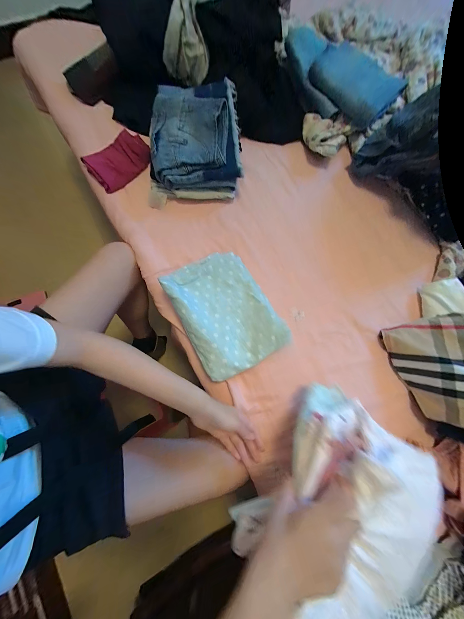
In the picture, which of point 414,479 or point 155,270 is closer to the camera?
point 414,479

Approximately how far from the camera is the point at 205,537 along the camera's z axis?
76.6 cm

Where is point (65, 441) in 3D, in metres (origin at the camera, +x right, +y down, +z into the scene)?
(-0.317, 0.251, 0.373)

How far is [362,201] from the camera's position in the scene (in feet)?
1.830

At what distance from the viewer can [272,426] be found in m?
0.404

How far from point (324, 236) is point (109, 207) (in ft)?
1.842

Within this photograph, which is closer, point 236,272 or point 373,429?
point 373,429

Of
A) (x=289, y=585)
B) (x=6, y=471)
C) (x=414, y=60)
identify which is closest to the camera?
(x=289, y=585)

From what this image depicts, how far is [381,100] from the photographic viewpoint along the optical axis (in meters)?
0.531

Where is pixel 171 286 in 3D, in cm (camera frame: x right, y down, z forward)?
(-12.2, -4.6, 39.4)

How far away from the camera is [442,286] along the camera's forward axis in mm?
463

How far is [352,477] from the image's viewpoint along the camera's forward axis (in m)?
0.234

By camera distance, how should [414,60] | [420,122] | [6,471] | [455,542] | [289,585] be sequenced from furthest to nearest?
1. [414,60]
2. [420,122]
3. [455,542]
4. [6,471]
5. [289,585]

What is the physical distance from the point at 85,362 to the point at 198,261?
28.8 cm

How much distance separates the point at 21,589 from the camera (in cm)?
63.6

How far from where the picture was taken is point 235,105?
503 mm

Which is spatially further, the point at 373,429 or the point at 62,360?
the point at 373,429

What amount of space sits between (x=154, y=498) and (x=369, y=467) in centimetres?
36.0

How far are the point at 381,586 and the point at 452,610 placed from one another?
0.232 metres

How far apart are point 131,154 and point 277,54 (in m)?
0.546

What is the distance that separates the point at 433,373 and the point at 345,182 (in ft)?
1.760

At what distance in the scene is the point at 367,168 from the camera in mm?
542

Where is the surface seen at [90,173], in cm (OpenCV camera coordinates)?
(-37.5, -36.0, 51.9)
